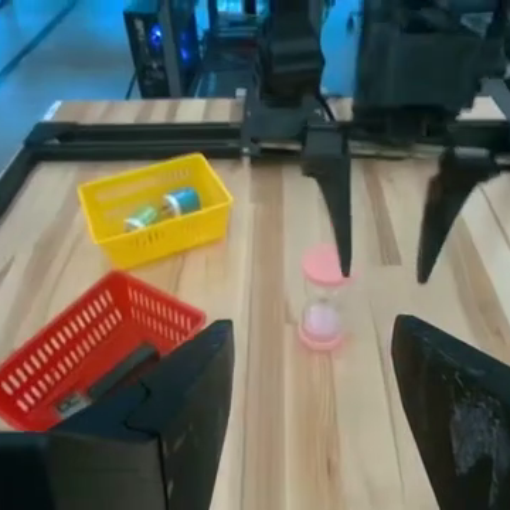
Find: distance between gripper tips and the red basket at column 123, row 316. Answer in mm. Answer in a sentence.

The gap from the gripper tips to the red basket at column 123, row 316 is around 375mm.

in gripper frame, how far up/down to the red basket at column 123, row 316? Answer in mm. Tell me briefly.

Shift 150mm down.

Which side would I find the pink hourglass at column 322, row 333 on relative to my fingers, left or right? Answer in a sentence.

With the gripper as reference, the pink hourglass at column 322, row 333 sits to the right.

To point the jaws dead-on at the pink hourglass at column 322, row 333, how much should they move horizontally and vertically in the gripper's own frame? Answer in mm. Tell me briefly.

Go 31mm to the right and 151mm down.

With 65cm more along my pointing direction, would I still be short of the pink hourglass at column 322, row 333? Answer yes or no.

no

